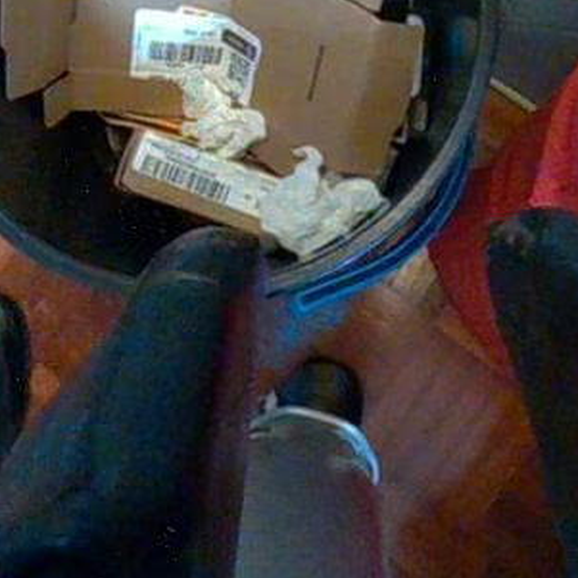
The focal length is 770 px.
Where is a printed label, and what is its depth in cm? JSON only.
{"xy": [164, 160], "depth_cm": 46.2}
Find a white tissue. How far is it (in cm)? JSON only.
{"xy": [223, 127], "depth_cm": 49.3}
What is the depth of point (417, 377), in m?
0.634
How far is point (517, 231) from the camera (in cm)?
9.5
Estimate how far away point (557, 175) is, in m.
0.330
